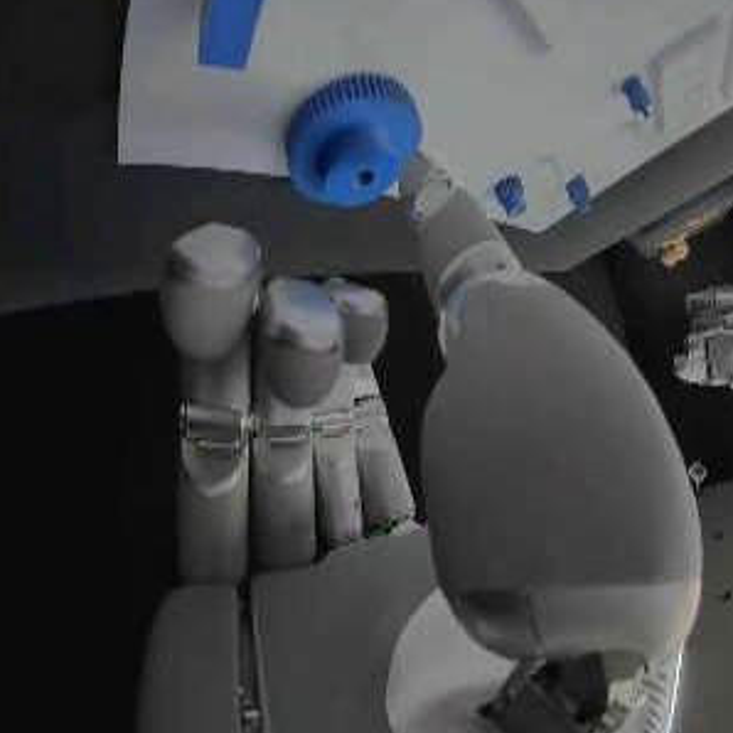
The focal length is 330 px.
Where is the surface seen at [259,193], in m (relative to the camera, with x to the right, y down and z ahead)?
(-0.059, -0.072, 0.164)

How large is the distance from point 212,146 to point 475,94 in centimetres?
11.9

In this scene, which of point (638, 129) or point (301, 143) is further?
point (638, 129)

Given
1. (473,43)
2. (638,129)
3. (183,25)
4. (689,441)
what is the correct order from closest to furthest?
(183,25) < (473,43) < (638,129) < (689,441)

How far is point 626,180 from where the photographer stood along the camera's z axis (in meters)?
0.28

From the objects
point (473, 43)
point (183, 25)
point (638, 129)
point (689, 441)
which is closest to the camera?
point (183, 25)

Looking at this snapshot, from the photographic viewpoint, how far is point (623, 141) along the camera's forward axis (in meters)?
0.19

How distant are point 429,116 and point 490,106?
34mm

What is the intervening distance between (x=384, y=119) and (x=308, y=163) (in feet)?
0.11

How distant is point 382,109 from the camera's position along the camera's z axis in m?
0.11

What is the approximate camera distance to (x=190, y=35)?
7.4 cm

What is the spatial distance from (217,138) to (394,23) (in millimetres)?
77

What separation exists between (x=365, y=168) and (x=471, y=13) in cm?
6.4

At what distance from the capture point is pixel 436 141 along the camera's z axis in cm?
15.6

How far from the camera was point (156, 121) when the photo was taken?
0.317ft

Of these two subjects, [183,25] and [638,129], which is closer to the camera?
[183,25]

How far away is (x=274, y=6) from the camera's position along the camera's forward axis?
7.5cm

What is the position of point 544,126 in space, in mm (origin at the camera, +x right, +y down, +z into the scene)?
(105, -117, 160)

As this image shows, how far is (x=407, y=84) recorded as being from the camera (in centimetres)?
11.7

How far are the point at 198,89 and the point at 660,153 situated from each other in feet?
1.32

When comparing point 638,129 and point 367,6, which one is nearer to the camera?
point 367,6

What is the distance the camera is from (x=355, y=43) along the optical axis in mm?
94

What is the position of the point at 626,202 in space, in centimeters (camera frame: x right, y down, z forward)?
(35.9, -18.3, 34.7)
